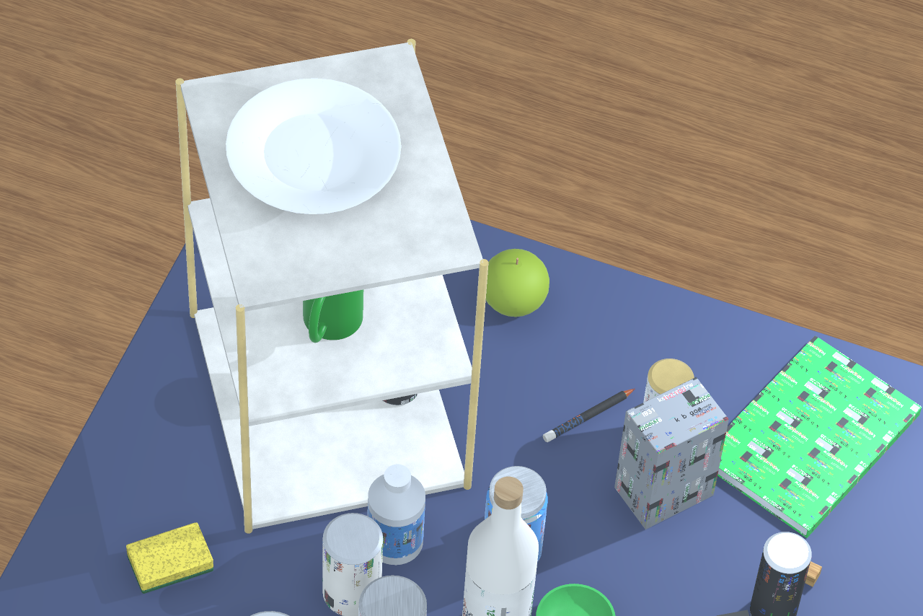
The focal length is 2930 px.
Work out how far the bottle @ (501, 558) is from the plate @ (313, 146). The bottle @ (501, 558) and the plate @ (313, 146) are 0.48 m apart.
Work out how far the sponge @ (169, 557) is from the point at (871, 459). The sponge @ (169, 557) and the point at (871, 459) are 0.82 m apart.
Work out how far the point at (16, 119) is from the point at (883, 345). The point at (16, 119) and the point at (883, 345) are 1.40 m apart.
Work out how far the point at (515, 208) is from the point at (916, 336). The point at (515, 208) and the point at (916, 336) are 0.65 m apart.
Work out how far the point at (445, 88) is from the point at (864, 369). The point at (445, 88) and the point at (864, 369) are 1.39 m apart.
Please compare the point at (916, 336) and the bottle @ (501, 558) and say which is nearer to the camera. Looking at the point at (916, 336) and the bottle @ (501, 558), what sits nearer the lens is the bottle @ (501, 558).
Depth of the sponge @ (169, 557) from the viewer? The distance from the camera to the sponge @ (169, 557) is 3.30 m.
